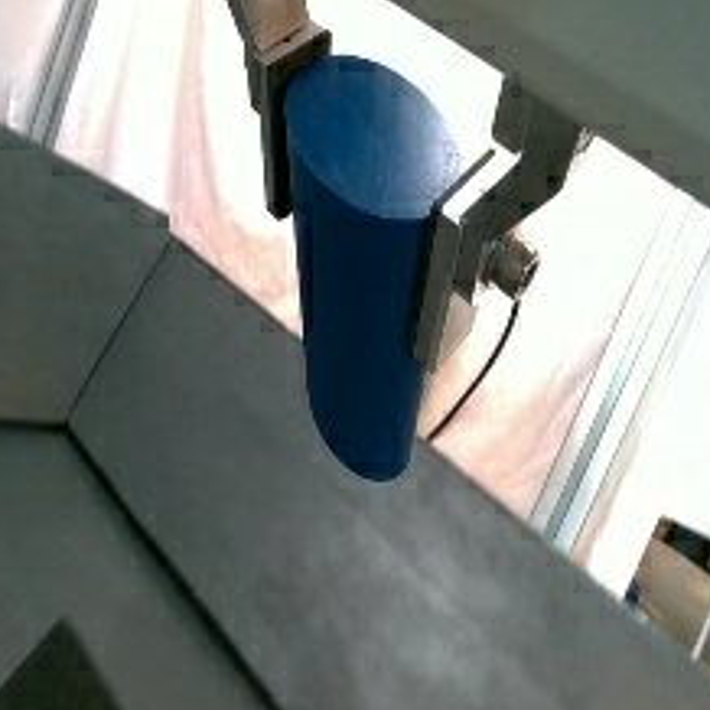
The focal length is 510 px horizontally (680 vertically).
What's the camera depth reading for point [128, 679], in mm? Roughly 288 millimeters
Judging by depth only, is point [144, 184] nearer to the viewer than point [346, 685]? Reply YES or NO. NO
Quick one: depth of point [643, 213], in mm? Roughly 477 millimeters
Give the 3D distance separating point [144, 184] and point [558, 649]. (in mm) Roughly 703 millimeters
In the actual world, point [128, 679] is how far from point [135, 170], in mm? Roughly 637 millimeters
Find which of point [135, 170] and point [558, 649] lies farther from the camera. Point [135, 170]
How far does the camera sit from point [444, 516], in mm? Roughly 408 millimeters
